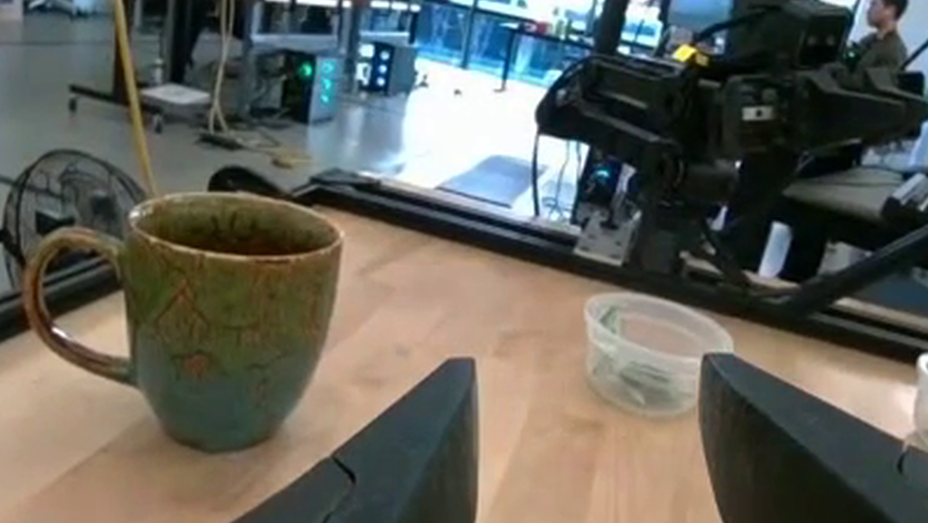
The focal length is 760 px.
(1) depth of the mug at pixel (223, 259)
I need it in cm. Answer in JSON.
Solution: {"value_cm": 34.2}
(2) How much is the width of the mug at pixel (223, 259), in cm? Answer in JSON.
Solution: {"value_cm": 14.6}
